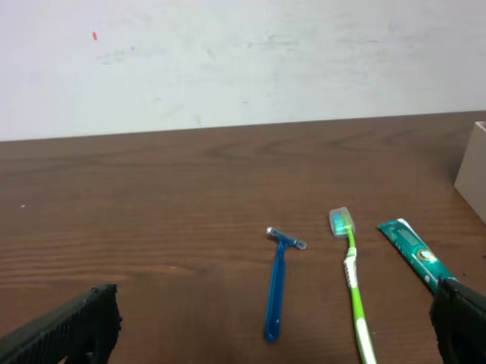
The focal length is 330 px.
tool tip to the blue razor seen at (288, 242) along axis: 8.5 inches.
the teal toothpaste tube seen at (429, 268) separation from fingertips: 10.0 inches.
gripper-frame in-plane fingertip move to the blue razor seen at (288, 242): 0.8 inches to the right, 5.4 inches down.
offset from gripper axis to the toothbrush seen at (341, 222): 3.1 inches to the right, 4.9 inches down.
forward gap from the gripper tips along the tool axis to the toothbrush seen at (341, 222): 9.2 inches.
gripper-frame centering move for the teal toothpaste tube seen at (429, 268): 5.8 inches to the right, 5.1 inches down.
